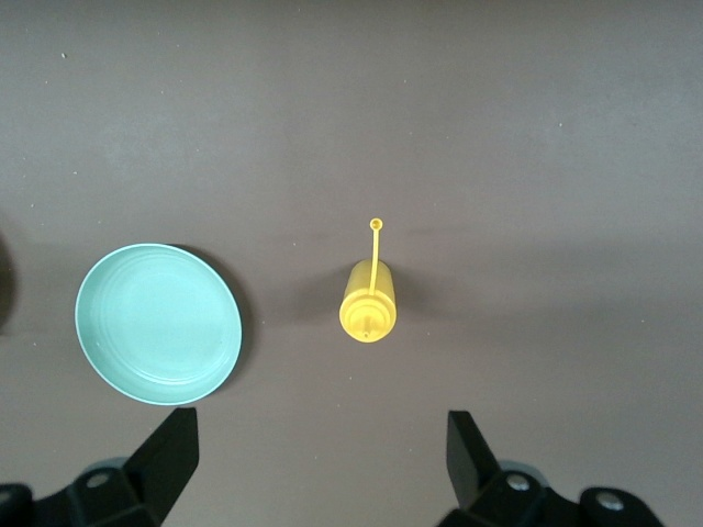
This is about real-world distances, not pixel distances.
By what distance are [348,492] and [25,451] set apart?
1.430 ft

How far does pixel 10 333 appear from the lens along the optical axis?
0.532m

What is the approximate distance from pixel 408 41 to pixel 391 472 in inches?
20.09

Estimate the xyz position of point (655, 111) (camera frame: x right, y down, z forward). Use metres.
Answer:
(0.315, -0.161, 0.441)

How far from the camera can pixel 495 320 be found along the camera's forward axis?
0.493 metres

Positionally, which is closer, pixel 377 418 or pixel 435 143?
pixel 435 143

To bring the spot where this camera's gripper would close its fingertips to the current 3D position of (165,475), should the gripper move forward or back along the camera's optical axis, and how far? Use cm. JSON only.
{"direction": "back", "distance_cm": 3.9}

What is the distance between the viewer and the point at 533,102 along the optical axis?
0.446m

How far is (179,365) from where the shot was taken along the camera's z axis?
522 mm

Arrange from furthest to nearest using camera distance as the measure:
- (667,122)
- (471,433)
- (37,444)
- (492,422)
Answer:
(37,444) → (492,422) → (667,122) → (471,433)

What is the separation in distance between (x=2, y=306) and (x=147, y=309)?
0.625ft

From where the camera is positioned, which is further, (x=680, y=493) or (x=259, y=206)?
(x=680, y=493)

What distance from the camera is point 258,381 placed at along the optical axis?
0.527 metres

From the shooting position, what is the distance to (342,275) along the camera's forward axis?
49.3cm

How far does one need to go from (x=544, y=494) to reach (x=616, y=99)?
0.469m

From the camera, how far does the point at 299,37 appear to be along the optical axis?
446 millimetres

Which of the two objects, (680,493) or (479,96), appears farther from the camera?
(680,493)

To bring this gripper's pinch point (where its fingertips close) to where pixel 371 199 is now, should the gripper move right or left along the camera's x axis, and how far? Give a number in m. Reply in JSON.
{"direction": "right", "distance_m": 0.030}

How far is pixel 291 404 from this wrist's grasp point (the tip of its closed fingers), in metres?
0.390

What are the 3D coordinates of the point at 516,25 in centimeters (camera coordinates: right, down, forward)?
(16.7, -24.6, 43.2)

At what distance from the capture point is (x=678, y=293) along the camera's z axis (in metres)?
0.477

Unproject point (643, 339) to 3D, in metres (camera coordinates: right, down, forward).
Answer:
(0.336, 0.087, 0.490)

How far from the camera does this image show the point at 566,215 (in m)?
0.466

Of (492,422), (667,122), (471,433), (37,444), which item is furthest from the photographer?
(37,444)

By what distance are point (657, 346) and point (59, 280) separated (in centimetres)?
71.8

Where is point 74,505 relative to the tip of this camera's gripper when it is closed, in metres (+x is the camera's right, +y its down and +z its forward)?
(-0.053, -0.005, -0.067)

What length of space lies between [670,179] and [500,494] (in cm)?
49.0
